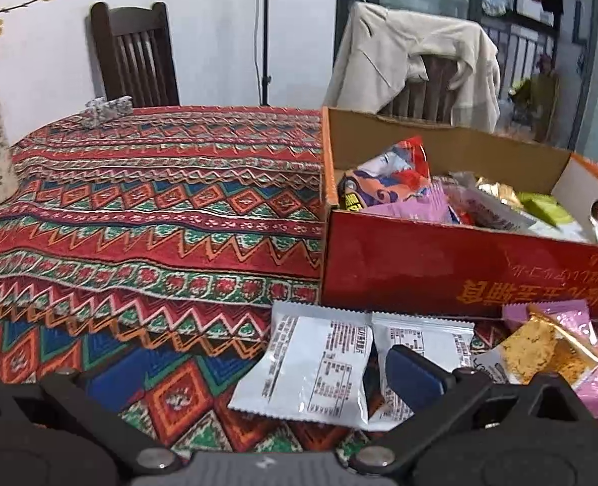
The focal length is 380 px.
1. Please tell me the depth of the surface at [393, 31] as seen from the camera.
Somewhere near 1019 mm.
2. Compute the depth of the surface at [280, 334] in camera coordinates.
Its depth is about 195 mm.
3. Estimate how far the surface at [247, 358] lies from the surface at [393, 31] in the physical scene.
That's roughly 1142 mm.
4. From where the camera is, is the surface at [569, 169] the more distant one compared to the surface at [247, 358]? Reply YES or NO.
YES.
